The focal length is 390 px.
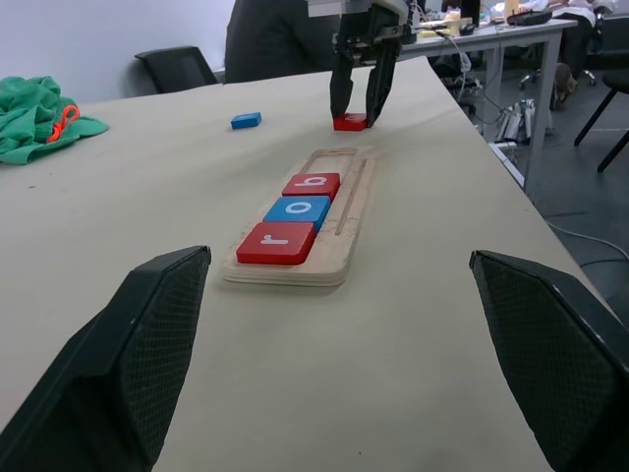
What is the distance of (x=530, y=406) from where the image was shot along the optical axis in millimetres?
76

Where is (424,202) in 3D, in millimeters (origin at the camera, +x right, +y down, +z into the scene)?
(65, -21, 229)

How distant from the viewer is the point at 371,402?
11.7 centimetres

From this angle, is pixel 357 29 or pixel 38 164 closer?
pixel 357 29

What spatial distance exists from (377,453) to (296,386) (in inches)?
1.35

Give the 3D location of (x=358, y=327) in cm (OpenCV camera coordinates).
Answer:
(1.7, 3.4, 14.7)

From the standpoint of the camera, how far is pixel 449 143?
0.311 meters

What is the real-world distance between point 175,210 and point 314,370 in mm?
173

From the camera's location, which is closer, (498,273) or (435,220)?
(498,273)

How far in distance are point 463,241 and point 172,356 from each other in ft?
0.500

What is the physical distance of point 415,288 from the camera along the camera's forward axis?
0.163m

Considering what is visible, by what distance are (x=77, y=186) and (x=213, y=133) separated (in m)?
0.152

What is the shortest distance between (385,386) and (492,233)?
0.108 metres

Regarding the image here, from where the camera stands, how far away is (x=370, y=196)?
0.806 feet

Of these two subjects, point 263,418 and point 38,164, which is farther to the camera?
point 38,164

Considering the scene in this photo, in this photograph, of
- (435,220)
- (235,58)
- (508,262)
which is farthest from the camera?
(235,58)

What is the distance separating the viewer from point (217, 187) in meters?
0.290

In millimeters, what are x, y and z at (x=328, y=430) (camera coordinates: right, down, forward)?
(4, 56, 112)

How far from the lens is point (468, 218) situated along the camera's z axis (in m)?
0.207

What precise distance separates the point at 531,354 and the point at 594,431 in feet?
0.058

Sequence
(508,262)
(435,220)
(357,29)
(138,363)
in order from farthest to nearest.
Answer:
(357,29)
(435,220)
(508,262)
(138,363)

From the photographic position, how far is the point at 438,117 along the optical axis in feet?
1.220

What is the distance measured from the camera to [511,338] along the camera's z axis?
0.276ft
